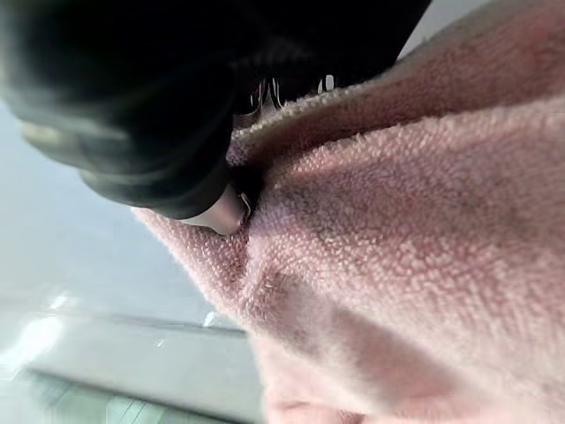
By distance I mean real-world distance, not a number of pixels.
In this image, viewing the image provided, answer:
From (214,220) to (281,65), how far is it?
0.148 ft

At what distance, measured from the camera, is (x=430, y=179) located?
85mm

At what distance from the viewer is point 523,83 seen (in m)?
0.079

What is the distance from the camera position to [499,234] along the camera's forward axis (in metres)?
0.079

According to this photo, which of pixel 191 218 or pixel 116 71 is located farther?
pixel 191 218

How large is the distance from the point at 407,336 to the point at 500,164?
5.9 cm

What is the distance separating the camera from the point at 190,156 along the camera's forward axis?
0.073m

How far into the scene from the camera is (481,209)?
0.082m

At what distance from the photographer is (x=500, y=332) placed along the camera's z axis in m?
0.080

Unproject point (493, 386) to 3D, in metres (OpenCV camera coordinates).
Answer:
(0.080, 0.057, 0.098)

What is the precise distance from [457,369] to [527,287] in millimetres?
44

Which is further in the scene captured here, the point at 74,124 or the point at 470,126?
the point at 470,126

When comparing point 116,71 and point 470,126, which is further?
point 470,126

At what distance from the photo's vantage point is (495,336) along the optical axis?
8.1cm

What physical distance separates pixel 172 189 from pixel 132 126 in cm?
2.0

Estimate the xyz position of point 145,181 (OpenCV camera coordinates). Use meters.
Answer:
(-0.032, -0.011, 0.073)

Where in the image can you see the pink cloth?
(415, 221)

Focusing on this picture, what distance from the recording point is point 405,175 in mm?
84
